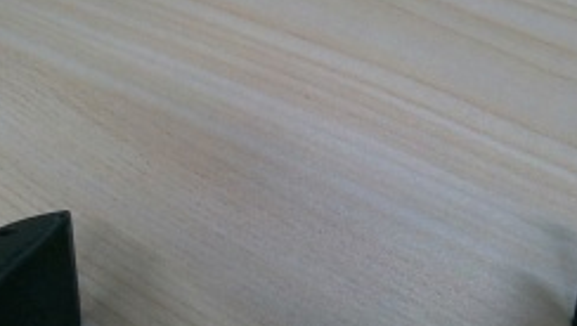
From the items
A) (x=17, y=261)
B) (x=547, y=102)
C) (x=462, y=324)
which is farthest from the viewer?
(x=547, y=102)

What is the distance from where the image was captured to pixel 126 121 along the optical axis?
123 millimetres

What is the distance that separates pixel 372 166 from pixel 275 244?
0.095 feet

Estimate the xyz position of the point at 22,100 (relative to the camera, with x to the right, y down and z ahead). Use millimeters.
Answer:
(-65, -15, 125)

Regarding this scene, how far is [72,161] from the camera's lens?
0.118 metres

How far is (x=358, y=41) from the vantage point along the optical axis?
135 mm

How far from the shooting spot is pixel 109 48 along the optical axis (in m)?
0.132

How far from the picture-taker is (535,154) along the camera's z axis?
12.1 cm

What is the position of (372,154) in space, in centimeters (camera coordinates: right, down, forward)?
(1.9, -0.2, 12.0)

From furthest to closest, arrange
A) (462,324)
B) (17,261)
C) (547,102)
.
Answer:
1. (547,102)
2. (462,324)
3. (17,261)

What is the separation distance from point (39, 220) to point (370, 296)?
6.5cm

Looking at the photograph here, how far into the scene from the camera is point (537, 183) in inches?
4.62

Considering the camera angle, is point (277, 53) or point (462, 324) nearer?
point (462, 324)

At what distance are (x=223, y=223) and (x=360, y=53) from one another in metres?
0.057

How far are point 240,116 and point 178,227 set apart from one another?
0.031 m

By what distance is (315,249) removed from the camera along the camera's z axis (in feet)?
0.360

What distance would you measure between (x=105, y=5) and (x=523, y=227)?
0.118 m

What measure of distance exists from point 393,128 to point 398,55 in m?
0.022

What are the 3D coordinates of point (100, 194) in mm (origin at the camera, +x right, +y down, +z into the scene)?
(-42, 7, 114)

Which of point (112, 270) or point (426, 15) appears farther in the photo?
point (426, 15)

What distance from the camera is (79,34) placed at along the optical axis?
0.134 meters

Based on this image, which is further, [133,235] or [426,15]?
[426,15]

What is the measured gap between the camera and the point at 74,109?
124 millimetres
